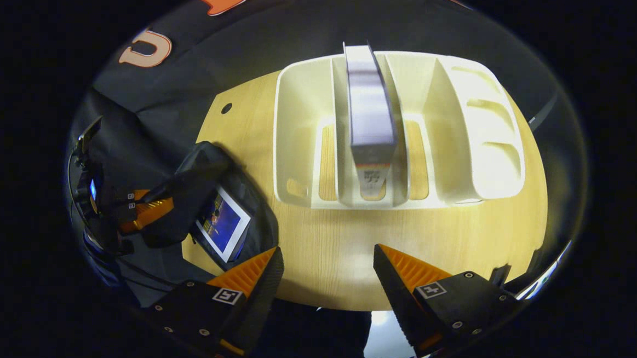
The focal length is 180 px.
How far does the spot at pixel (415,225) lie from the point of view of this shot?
around 27.0 centimetres
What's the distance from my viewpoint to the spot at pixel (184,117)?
around 70.4 centimetres
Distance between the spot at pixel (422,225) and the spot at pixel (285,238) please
around 27.7 centimetres
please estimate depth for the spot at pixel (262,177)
around 41.6 centimetres
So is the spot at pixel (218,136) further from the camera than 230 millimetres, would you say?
yes
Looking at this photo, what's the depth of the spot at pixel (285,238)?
around 35.3 centimetres
